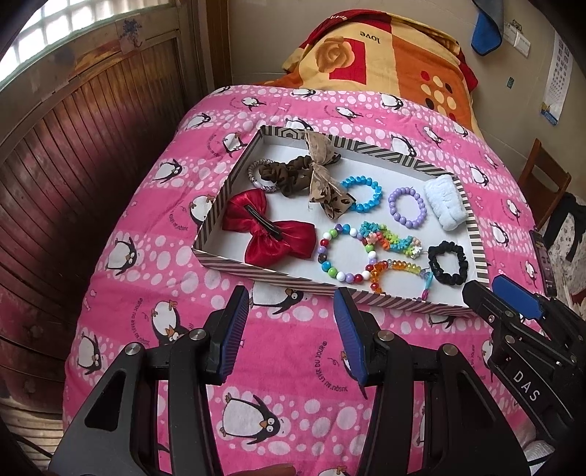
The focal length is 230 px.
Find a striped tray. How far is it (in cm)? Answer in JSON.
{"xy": [220, 263], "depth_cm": 20.2}
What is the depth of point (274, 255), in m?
0.219
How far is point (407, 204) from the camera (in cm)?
28.7
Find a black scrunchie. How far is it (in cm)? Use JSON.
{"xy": [458, 278], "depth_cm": 21.3}
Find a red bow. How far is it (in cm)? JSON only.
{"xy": [265, 250], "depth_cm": 22.0}
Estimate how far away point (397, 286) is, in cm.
22.2
